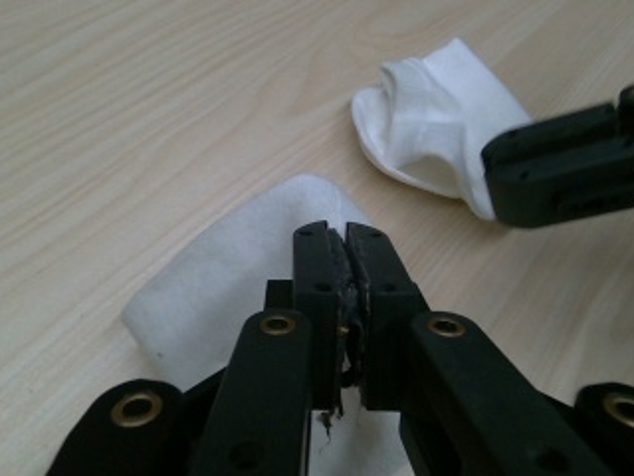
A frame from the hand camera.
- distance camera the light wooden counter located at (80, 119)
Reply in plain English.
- The light wooden counter located at (80, 119) lies at roughly 20.1 cm from the camera.
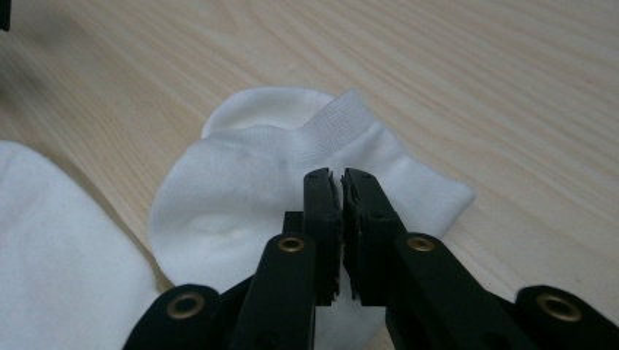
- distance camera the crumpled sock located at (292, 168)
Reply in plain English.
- The crumpled sock located at (292, 168) lies at roughly 10.5 cm from the camera.
